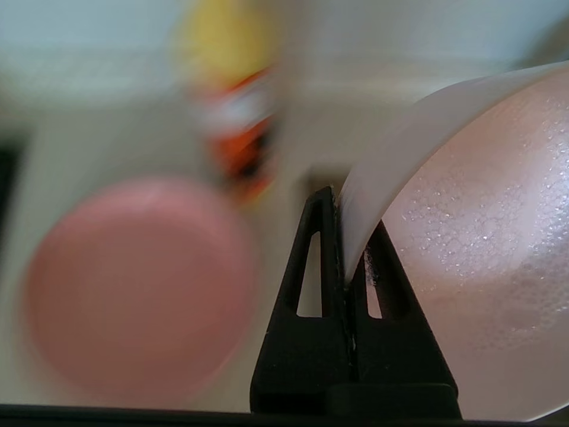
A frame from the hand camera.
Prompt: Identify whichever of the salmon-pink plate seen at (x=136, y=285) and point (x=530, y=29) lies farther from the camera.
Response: Point (x=530, y=29) is more distant.

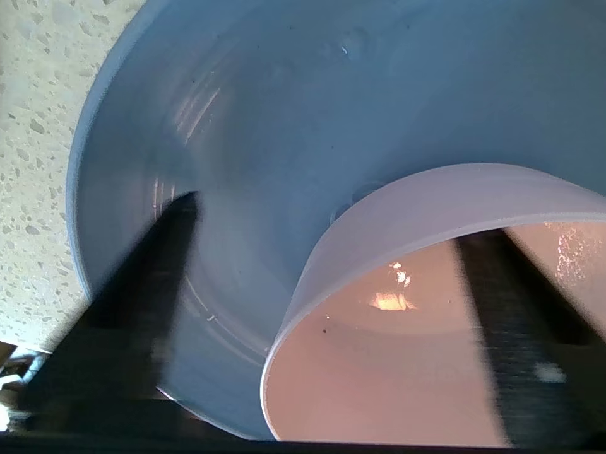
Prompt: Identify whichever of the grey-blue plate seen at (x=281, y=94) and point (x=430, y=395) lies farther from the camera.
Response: Point (x=430, y=395) is more distant.

